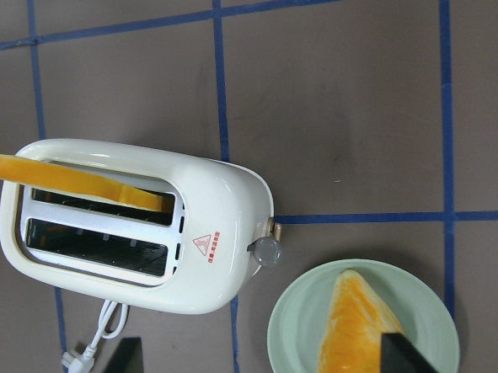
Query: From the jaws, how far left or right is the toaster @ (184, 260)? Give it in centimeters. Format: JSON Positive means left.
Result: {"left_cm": 4.8}
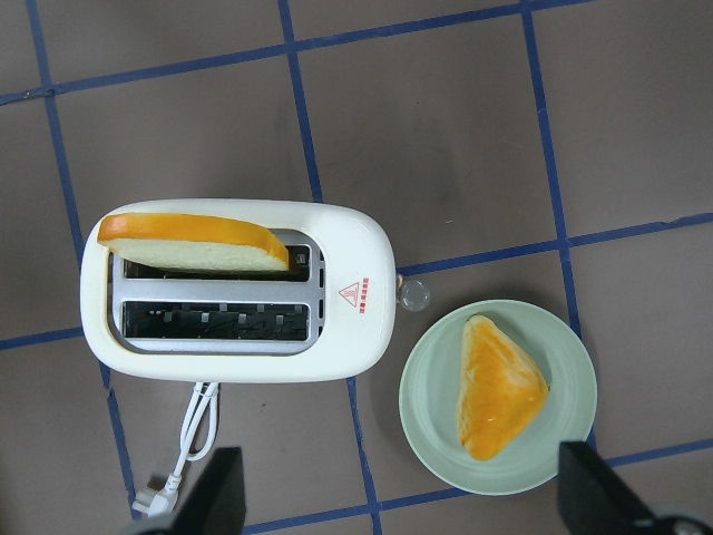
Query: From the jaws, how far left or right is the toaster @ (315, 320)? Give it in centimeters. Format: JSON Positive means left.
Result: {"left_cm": 4.3}
